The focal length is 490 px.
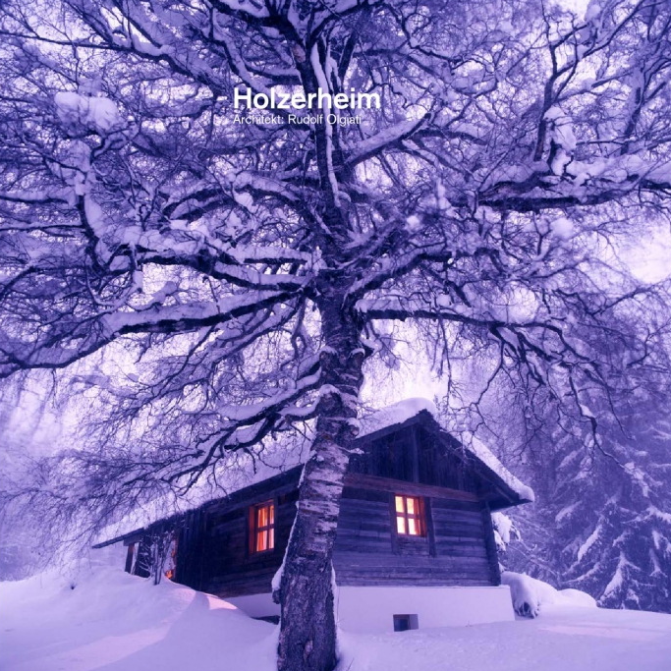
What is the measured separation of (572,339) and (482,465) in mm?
6661

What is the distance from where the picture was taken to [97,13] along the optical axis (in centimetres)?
677

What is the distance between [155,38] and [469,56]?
179 inches

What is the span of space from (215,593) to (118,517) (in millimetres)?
7647

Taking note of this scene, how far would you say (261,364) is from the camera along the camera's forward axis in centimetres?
981

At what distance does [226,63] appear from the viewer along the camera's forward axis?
7861 millimetres

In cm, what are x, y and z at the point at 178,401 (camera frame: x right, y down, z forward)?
(-247, 103, 776)

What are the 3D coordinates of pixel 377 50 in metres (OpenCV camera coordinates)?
(0.69, -4.67, 8.10)

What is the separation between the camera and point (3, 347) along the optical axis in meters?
5.27

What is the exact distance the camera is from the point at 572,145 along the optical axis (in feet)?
18.5

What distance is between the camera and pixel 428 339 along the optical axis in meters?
8.31

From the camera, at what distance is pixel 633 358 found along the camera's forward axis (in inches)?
278

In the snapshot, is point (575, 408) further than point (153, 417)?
Yes

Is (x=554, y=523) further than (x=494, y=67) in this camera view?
Yes

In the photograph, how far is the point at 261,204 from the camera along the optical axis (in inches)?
312

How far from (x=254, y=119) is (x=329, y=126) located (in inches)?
58.7

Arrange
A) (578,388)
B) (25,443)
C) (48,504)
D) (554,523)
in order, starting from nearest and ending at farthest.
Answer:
1. (25,443)
2. (48,504)
3. (578,388)
4. (554,523)

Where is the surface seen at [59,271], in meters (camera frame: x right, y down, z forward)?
(-3.03, -0.70, 5.43)

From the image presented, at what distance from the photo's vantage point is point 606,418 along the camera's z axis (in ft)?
67.6

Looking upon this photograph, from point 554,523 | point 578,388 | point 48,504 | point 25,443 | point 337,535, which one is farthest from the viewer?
point 554,523

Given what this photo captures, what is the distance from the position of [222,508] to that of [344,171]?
10.8m

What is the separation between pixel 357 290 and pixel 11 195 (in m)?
4.04

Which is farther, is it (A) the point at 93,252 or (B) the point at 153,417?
(B) the point at 153,417
